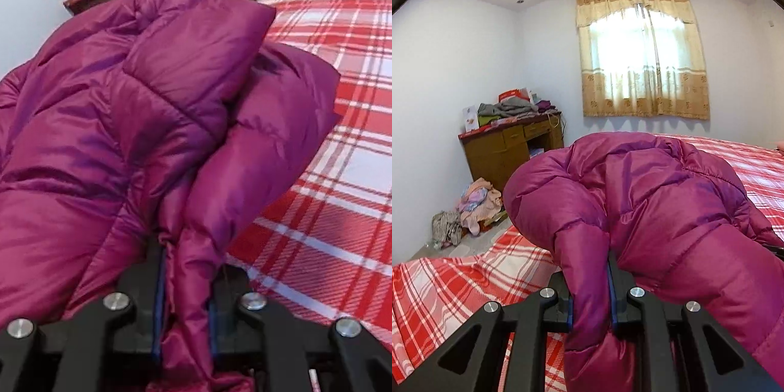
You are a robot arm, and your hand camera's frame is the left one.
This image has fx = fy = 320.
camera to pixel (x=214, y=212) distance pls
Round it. It's 10 cm away.
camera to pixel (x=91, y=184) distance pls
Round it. It's 11 cm away.
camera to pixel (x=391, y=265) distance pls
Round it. It's 18 cm away.
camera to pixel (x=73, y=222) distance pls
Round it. It's 10 cm away.
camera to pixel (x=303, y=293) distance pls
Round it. It's 19 cm away.
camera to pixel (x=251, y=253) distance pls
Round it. It's 22 cm away.
